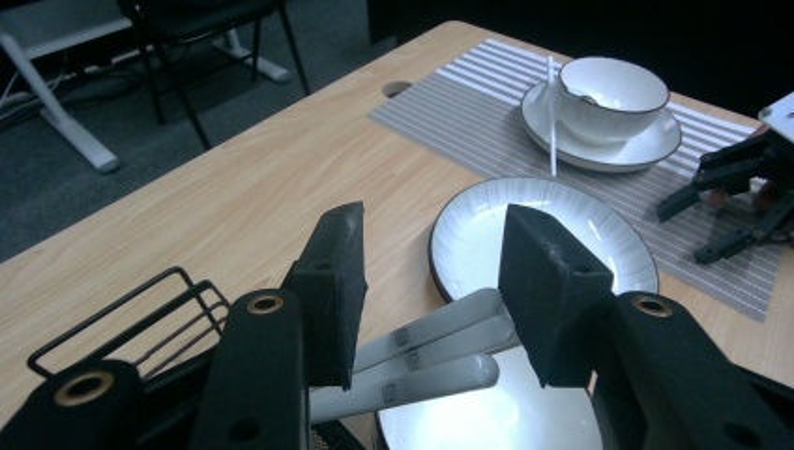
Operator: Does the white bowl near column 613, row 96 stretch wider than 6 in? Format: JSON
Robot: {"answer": false}
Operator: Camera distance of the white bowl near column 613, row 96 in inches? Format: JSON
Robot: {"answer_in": 18.8}
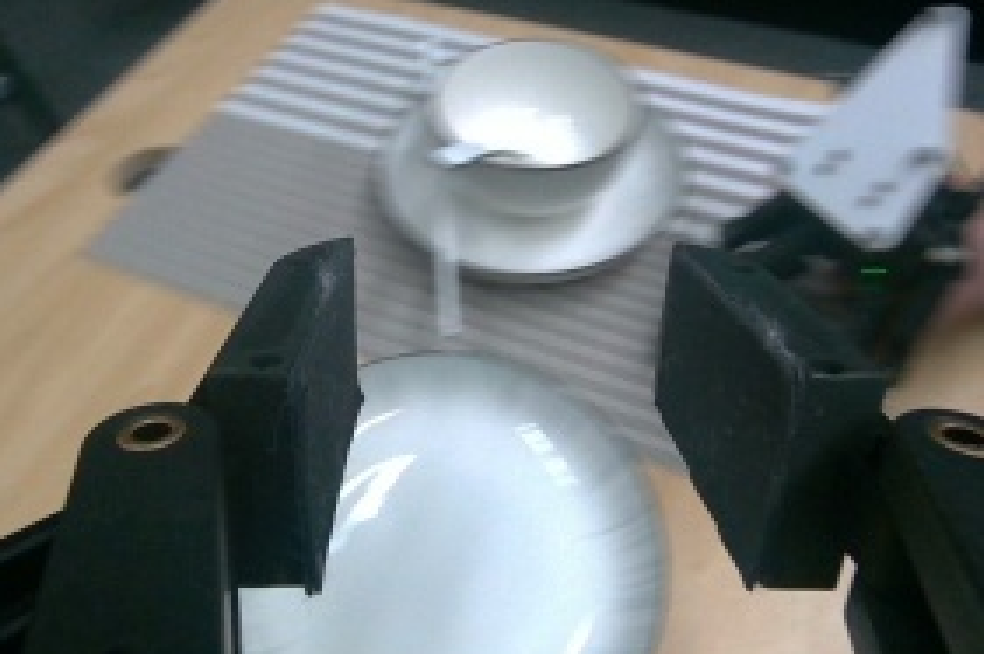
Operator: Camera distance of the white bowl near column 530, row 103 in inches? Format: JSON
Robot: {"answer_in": 18.0}
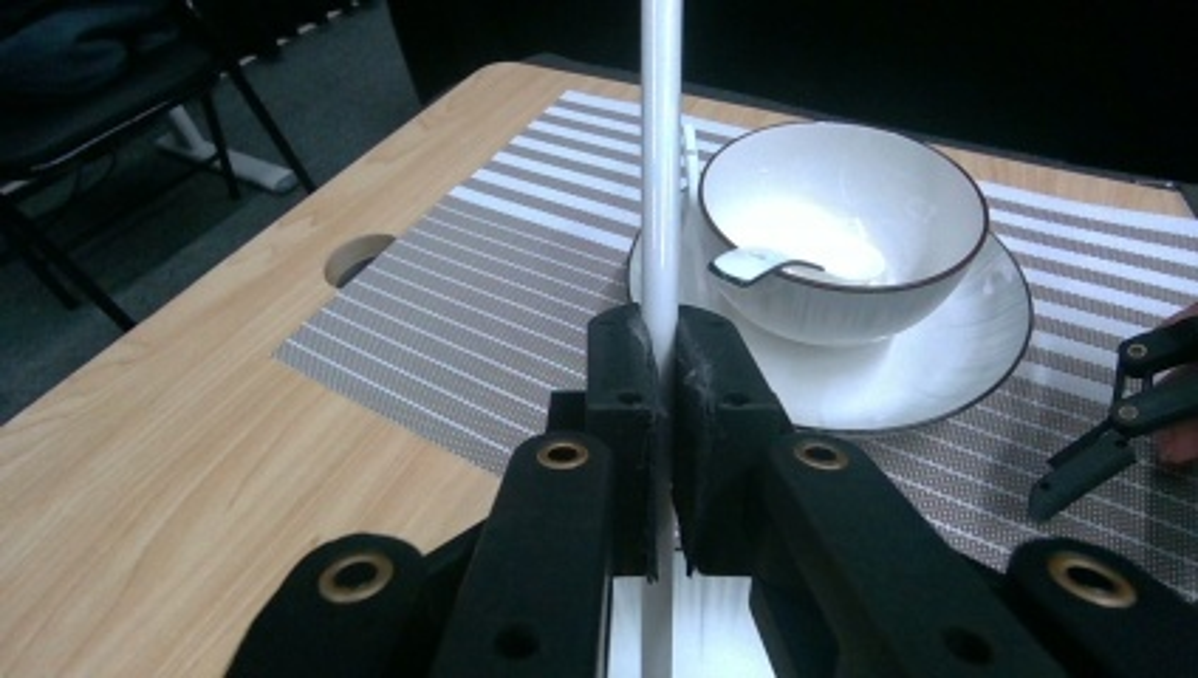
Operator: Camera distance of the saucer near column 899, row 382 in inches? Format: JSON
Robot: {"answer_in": 10.6}
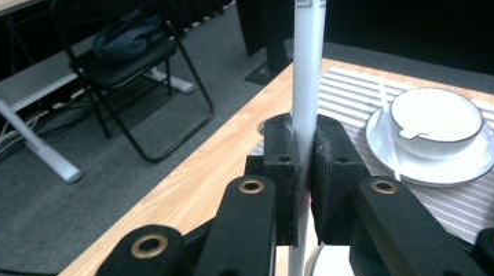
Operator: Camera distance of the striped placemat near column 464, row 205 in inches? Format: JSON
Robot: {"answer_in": 15.0}
